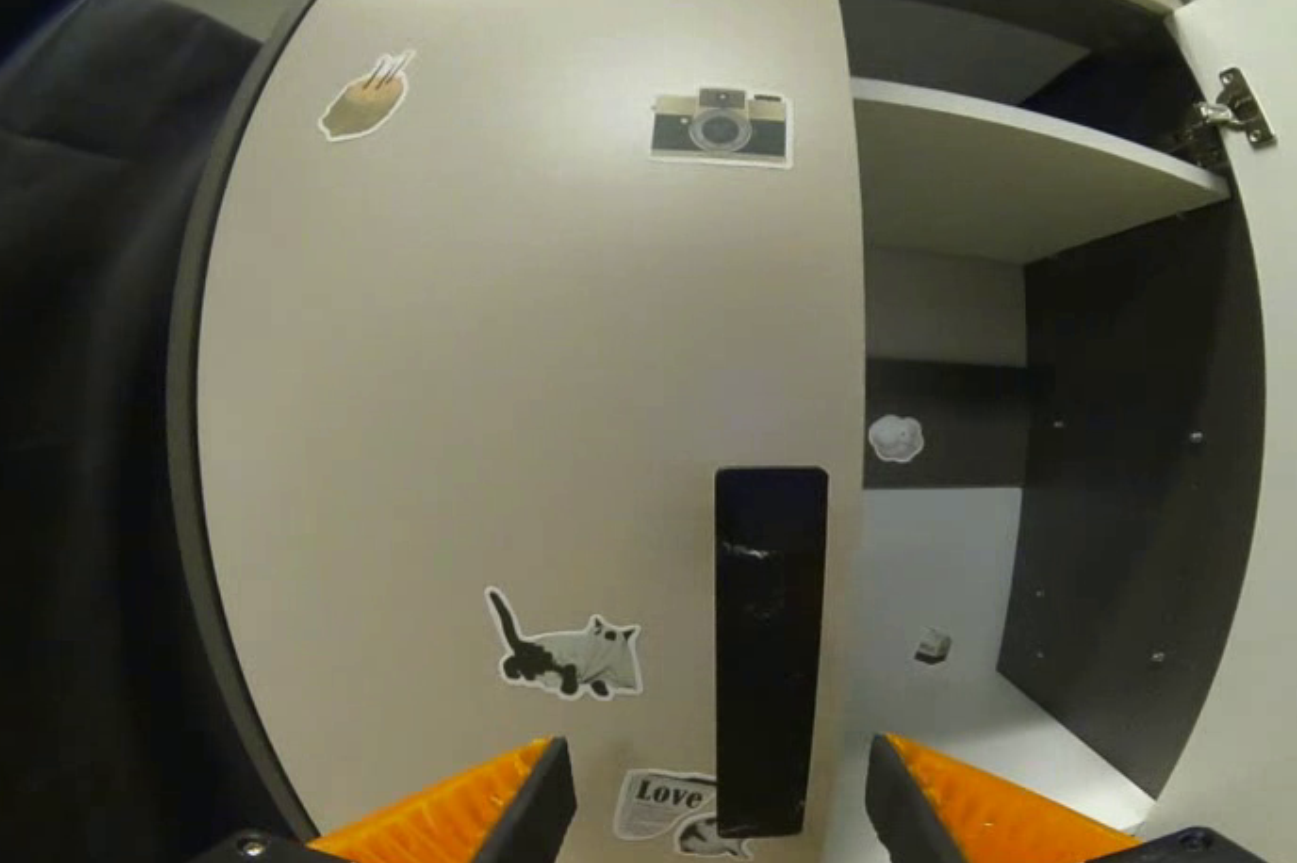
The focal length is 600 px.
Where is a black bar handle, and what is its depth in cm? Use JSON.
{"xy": [770, 496], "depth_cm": 15.6}
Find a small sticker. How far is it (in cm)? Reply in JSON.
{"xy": [368, 100], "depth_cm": 15.5}
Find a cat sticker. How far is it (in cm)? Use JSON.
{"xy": [568, 660], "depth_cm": 19.5}
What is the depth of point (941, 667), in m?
0.537
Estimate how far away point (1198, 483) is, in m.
0.282
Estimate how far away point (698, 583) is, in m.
0.196
